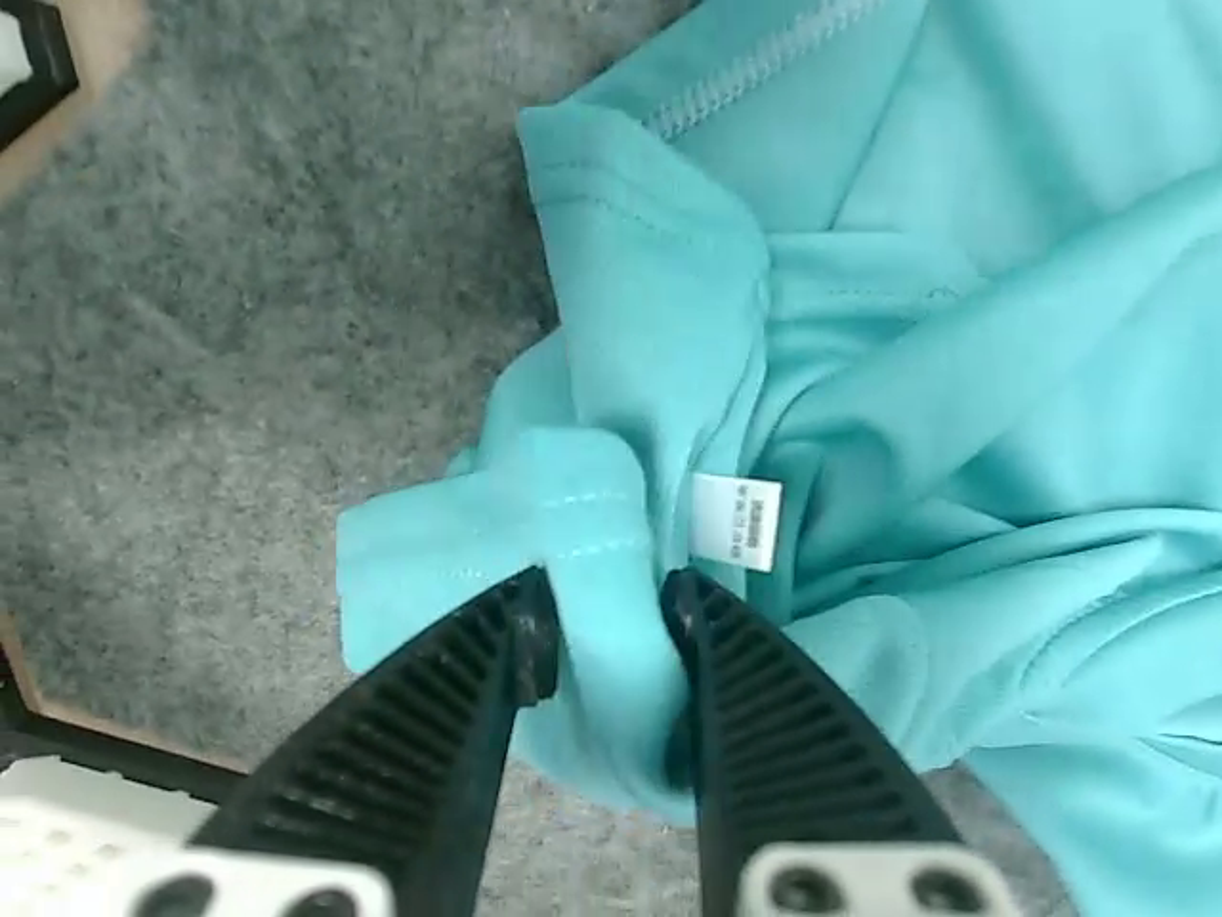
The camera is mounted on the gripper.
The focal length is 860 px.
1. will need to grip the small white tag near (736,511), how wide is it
1.5 centimeters
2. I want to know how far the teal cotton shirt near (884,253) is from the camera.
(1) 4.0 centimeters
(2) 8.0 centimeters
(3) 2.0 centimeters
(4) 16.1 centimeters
4
